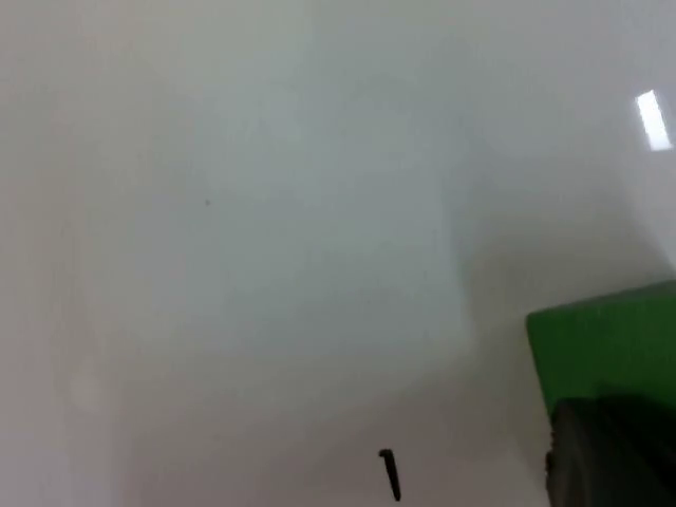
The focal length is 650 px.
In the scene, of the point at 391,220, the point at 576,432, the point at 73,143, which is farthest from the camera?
the point at 391,220

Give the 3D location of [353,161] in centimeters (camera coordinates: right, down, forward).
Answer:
(0.2, -2.3, 14.6)

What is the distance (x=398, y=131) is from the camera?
0.495 feet

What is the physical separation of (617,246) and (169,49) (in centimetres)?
11.8

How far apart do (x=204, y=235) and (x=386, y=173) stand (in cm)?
4.4

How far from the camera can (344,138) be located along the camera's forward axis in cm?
14.6

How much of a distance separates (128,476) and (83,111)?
0.07 meters

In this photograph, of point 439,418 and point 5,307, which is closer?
point 5,307

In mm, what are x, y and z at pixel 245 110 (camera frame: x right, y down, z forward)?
(-21, -33, 139)

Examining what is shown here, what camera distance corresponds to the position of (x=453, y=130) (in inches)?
6.13

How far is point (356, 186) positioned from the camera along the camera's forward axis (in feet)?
0.47

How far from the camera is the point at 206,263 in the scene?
0.429 feet

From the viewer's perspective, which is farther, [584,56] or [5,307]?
[584,56]

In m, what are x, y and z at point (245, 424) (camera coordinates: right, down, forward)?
(-0.019, 0.031, 0.128)

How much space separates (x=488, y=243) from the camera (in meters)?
0.15

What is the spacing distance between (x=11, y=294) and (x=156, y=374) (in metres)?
0.03

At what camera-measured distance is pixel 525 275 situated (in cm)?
15.6

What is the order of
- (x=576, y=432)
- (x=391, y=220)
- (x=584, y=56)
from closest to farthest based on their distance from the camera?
(x=576, y=432) < (x=391, y=220) < (x=584, y=56)

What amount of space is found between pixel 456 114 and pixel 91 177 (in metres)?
0.08

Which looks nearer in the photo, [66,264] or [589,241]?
[66,264]

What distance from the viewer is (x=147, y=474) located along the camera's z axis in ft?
0.40

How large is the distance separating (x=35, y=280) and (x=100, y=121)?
33 millimetres

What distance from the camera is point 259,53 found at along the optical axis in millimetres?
142
